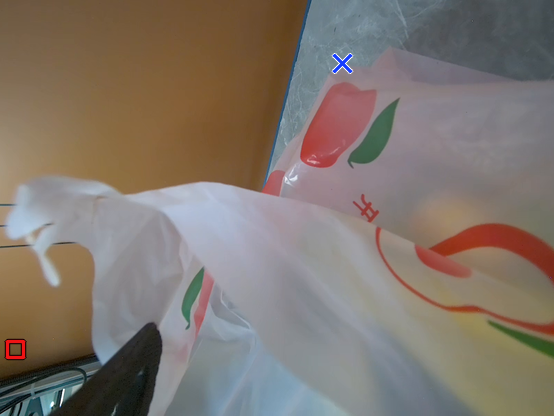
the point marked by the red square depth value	17 in.
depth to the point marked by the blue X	12 in.
